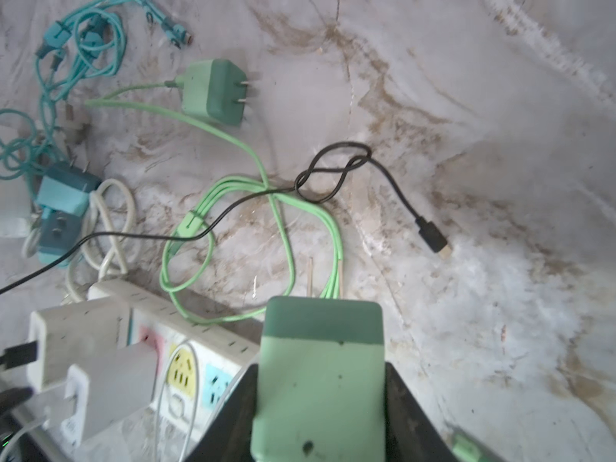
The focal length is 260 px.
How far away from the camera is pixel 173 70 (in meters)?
0.27

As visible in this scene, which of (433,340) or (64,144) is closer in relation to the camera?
(433,340)

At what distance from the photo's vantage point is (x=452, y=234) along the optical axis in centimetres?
15.7

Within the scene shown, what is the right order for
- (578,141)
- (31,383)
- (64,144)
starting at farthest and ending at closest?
(64,144), (31,383), (578,141)

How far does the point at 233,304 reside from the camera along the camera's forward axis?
0.23 metres

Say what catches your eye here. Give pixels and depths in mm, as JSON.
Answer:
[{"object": "white plug", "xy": [80, 343], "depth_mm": 216}, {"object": "marble table", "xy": [517, 201], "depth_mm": 142}, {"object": "teal plug", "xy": [64, 195], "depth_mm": 297}, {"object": "mint green plug", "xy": [322, 399], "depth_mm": 76}]

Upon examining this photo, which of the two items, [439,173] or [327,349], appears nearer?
[327,349]

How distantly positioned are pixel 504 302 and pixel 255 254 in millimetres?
178

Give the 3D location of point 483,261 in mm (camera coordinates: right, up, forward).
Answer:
(105, -17, 150)

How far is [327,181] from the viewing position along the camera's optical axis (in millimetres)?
193

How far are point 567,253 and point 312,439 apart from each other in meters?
0.16

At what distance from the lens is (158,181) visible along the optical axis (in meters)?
0.28

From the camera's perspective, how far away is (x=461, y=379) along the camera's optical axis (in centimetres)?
15.6

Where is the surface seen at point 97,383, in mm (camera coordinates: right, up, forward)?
(-150, -102, 193)

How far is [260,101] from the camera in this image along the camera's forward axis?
219 mm

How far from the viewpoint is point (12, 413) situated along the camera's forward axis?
434 millimetres

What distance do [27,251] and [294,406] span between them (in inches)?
16.87

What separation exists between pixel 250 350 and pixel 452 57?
23.9 cm
